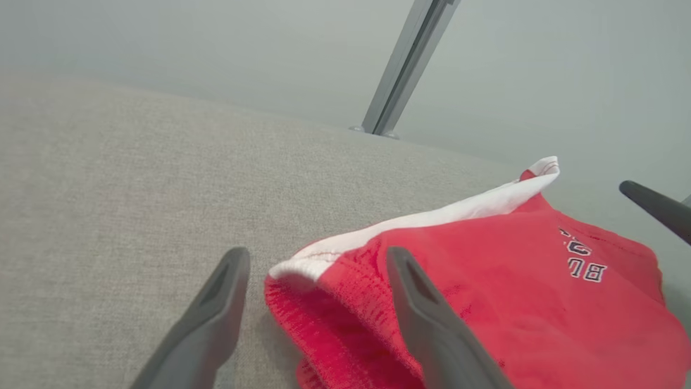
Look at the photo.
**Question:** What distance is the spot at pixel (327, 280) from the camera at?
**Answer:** 4.6 inches

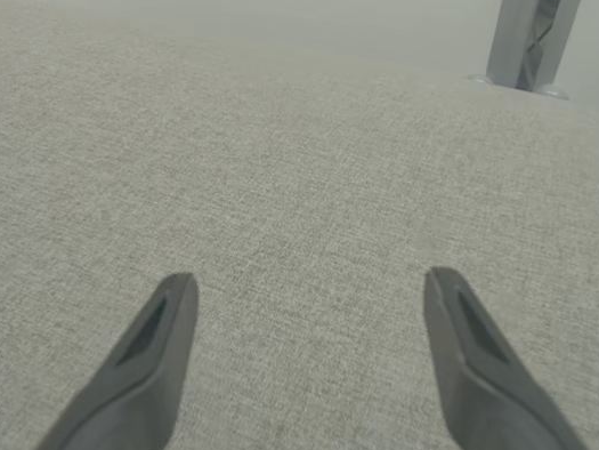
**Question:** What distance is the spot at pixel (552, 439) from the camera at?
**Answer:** 2.7 inches

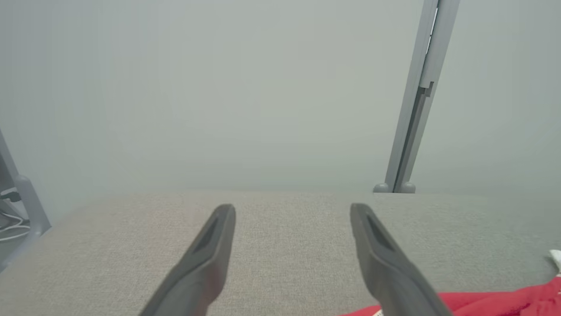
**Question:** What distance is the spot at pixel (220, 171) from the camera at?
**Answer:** 29.3 inches

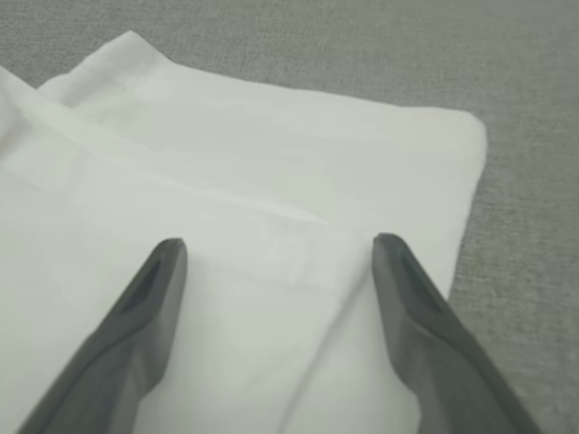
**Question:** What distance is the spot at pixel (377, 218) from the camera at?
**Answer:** 4.5 inches

